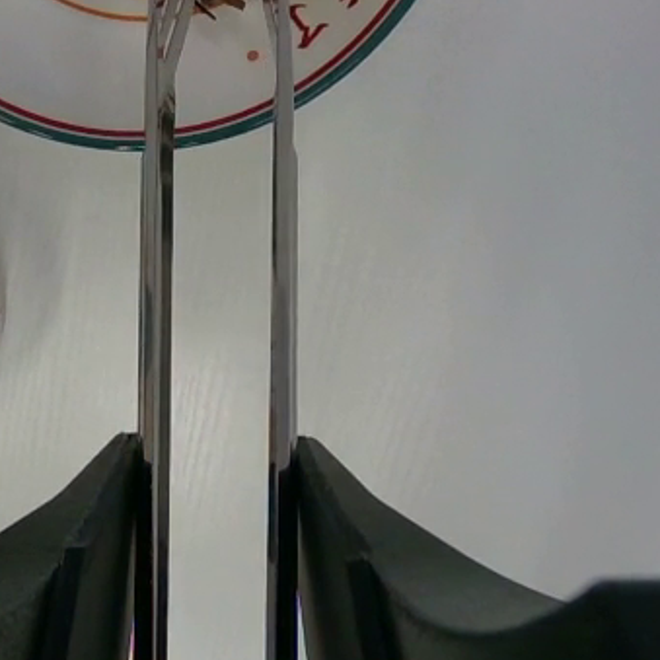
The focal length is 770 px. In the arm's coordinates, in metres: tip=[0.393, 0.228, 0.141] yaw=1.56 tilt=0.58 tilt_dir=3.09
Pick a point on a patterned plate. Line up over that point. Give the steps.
Patterned plate: pixel (6, 0)
Going straight down, the gripper lands at: (208, 303)
Error right in the image ≈ -0.061 m
Error up in the image ≈ 0.098 m
Image right, in the arm's axes = (cos(yaw), sin(yaw)) = (cos(1.56), sin(1.56)) = (0.011, 1.000)
Image up, in the arm's axes = (-sin(yaw), cos(yaw)) = (-1.000, 0.011)
Move = error right · image right + error up · image up = -0.061 · (0.011, 1.000) + 0.098 · (-1.000, 0.011) = (-0.099, -0.060) m
New position = tip + move = (0.393, 0.228) + (-0.099, -0.060) = (0.294, 0.168) m
Distance to move = √((-0.099)² + (-0.060)²) = 0.116 m
Lined up already (within 0.02 m)? 0.116 ≥ 0.02, so no
